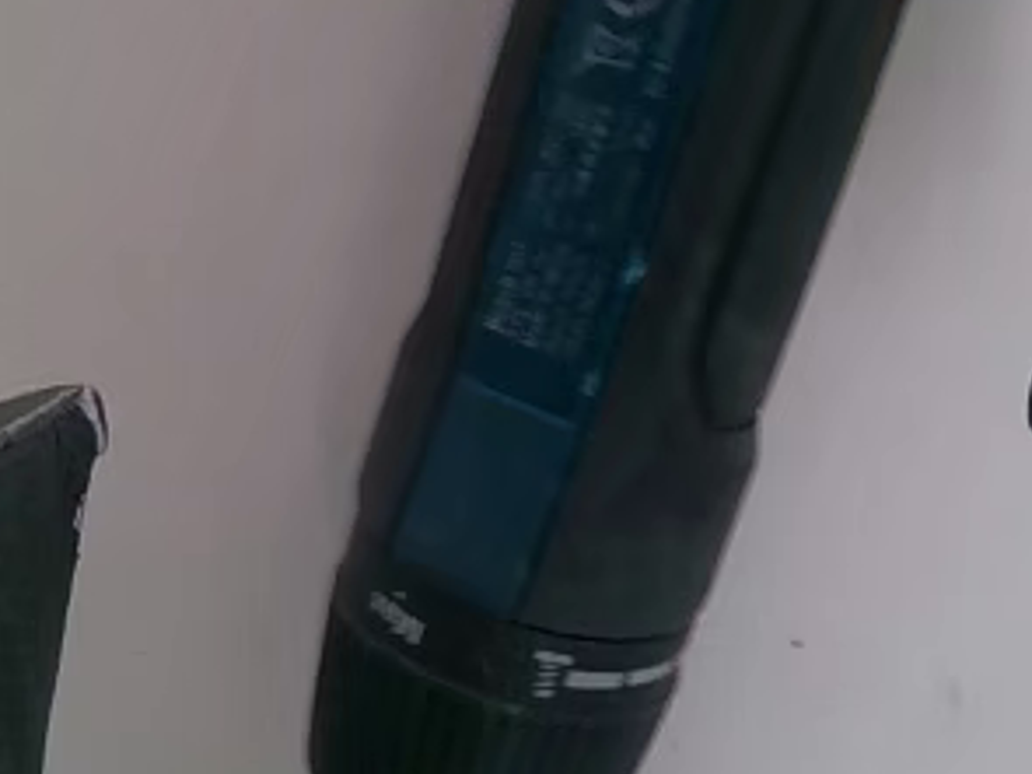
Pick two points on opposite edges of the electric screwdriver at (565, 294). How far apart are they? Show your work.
Physical span ≈ 3.3 cm
Edge pixels: (443, 256), (777, 360)
Span in the image = √((777 − 443)² + (360 − 256)²) = 350 px
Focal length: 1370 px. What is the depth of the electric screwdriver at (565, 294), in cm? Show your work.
Distance from the camera = focal length × physical span / span in the image = 1370 × 3.3 / 350 = 12.9 cm
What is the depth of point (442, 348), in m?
0.132
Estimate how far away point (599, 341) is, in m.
0.125
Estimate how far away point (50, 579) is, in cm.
9.2
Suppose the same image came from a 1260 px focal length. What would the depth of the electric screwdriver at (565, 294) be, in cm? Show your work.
Distance from the camera = focal length × physical span / span in the image = 1260 × 3.3 / 350 = 11.9 cm
